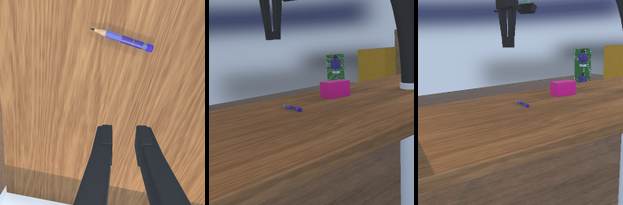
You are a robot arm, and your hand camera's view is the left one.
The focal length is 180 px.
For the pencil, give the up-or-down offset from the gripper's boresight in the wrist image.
up: 1.6 inches
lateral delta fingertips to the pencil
right: 0.4 inches
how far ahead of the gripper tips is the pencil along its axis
approx. 6.8 inches
